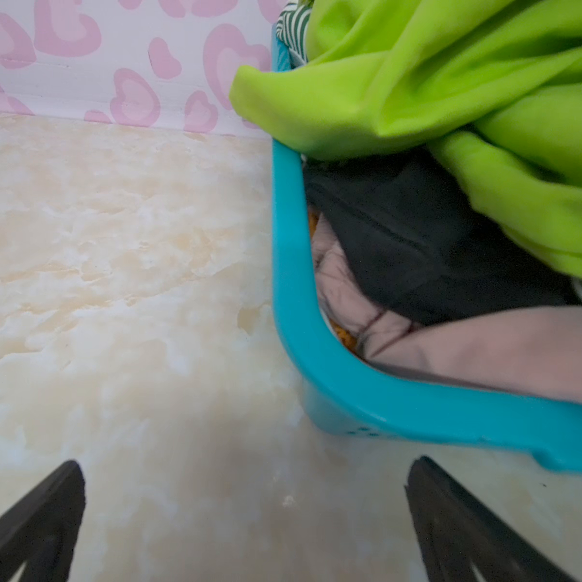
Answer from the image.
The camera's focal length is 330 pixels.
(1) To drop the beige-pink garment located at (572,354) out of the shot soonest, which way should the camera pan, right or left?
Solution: left
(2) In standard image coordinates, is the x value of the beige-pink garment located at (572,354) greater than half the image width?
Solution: yes
